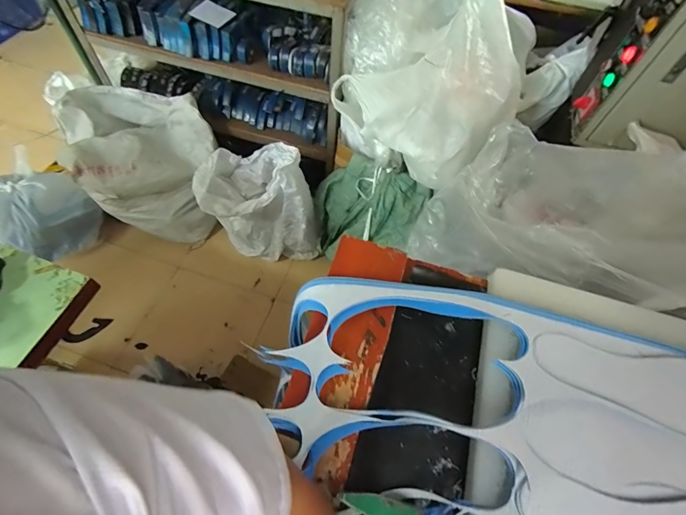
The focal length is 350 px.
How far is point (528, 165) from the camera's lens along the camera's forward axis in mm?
887

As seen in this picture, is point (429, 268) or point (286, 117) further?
point (286, 117)

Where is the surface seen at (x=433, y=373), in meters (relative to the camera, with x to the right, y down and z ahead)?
(0.123, 0.157, 0.480)

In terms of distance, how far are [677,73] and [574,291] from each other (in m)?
0.593

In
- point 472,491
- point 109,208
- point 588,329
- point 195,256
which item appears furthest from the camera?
point 195,256

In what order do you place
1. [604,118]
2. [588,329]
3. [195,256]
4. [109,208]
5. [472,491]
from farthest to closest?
1. [195,256]
2. [109,208]
3. [604,118]
4. [588,329]
5. [472,491]

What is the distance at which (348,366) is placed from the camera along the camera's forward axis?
0.459m

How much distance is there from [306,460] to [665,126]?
3.492ft

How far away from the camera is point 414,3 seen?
1198 millimetres

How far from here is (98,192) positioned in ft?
4.408

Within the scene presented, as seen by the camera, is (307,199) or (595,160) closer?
(595,160)

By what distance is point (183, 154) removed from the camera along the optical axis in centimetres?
140.7

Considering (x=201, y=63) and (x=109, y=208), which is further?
(x=109, y=208)

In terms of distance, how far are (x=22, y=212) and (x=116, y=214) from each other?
12.19 inches

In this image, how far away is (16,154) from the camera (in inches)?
62.60

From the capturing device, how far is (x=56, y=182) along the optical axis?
1.432 metres

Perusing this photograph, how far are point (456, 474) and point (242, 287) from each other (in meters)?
1.291

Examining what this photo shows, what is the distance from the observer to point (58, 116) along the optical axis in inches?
50.69

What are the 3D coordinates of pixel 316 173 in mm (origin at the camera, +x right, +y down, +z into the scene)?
(-117, -375, 1548)

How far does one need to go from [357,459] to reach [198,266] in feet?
4.485

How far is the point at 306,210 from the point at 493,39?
32.71 inches

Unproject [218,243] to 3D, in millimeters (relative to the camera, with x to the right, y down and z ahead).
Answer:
(-593, -66, 1646)

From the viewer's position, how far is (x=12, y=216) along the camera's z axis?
4.332 feet
